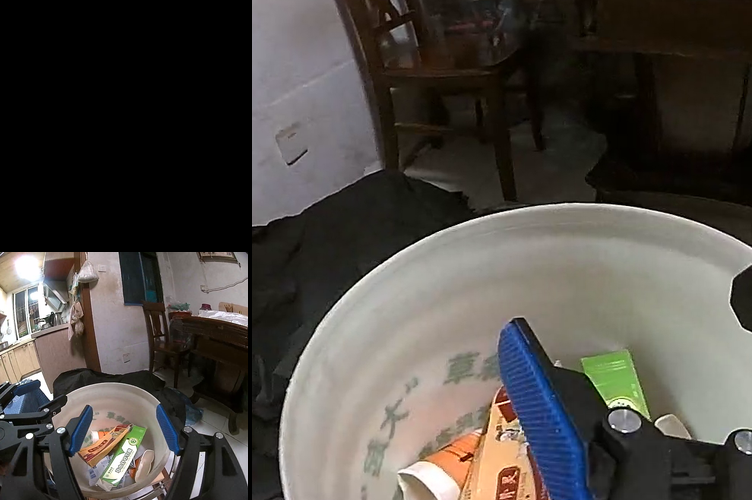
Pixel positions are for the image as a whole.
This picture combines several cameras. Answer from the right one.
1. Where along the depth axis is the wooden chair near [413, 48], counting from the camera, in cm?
141.4cm
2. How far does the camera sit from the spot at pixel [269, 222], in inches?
40.7in
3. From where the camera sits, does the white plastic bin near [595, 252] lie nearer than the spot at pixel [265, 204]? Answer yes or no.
yes
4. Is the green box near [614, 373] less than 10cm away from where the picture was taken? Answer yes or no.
no
